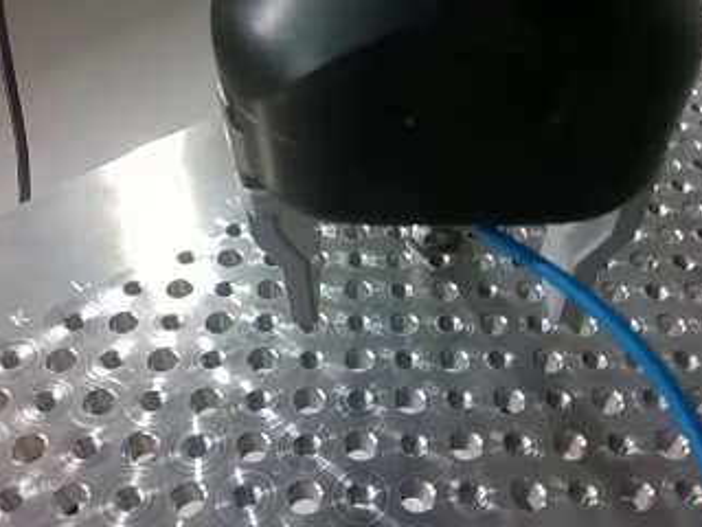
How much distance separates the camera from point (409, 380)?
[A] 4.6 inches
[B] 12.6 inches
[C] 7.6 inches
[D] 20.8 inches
C
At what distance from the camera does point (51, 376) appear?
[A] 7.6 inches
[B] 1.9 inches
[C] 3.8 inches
A
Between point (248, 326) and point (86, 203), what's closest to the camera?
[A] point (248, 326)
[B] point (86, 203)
A
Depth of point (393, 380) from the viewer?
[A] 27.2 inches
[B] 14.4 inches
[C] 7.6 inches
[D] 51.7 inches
C
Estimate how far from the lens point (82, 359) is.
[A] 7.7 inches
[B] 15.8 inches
A
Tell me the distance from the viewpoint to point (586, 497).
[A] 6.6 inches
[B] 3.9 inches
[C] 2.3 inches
A
